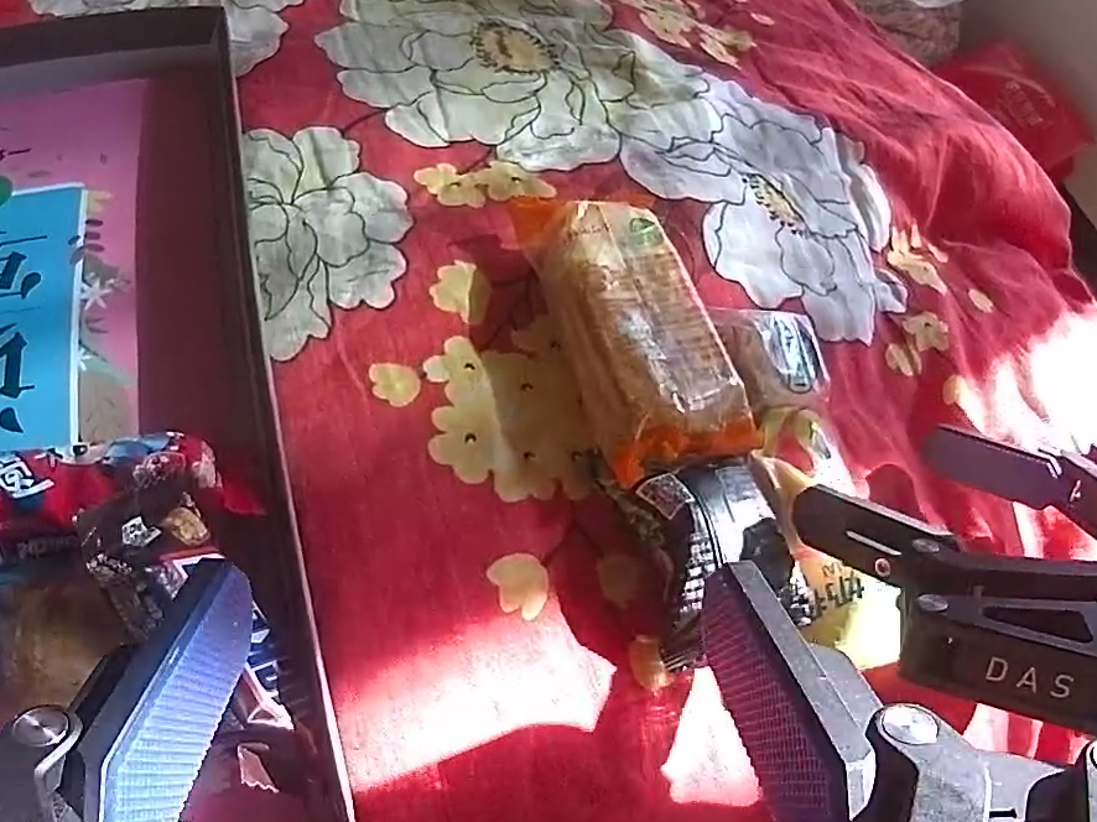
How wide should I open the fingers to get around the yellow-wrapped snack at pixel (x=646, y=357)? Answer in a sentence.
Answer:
For the yellow-wrapped snack at pixel (x=646, y=357), the width is 4.5 centimetres.
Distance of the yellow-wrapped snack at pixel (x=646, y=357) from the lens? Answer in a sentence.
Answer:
Measured from the camera, the yellow-wrapped snack at pixel (x=646, y=357) is 21.7 centimetres away.
